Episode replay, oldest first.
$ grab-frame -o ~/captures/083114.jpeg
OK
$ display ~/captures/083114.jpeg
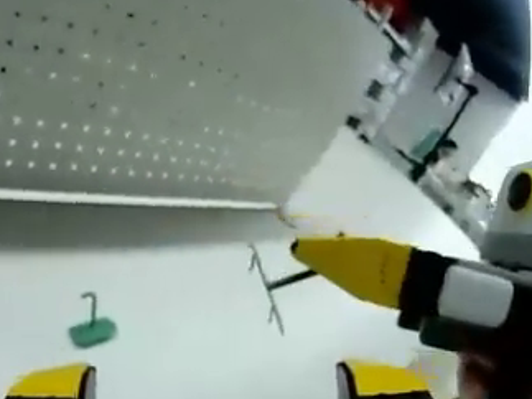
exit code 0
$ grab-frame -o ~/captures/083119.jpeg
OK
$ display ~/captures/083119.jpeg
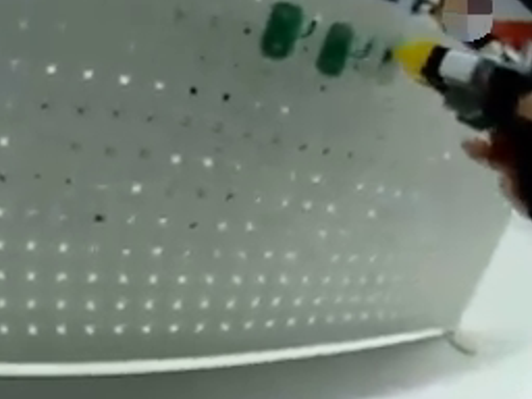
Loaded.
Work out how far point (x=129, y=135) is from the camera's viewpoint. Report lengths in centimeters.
30.3 cm
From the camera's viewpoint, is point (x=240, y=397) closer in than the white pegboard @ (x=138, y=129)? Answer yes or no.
no
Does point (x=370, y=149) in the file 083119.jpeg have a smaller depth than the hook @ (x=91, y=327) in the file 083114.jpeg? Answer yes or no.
no
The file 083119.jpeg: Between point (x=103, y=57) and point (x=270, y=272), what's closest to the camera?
point (x=103, y=57)
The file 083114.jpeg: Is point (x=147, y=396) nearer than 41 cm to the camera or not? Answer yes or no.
yes
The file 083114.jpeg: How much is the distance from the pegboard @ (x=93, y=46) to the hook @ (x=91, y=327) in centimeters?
25.9 cm
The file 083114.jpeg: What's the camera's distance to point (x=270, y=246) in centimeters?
55.5 cm
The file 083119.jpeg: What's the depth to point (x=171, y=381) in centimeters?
38.9 cm
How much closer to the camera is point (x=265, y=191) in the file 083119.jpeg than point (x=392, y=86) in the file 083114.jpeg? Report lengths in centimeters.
408.8 cm
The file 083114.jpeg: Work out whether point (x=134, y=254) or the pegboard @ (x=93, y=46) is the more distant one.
point (x=134, y=254)
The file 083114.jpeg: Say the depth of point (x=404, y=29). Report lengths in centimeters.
397.8 cm
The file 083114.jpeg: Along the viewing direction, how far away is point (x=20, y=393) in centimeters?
6.9 cm
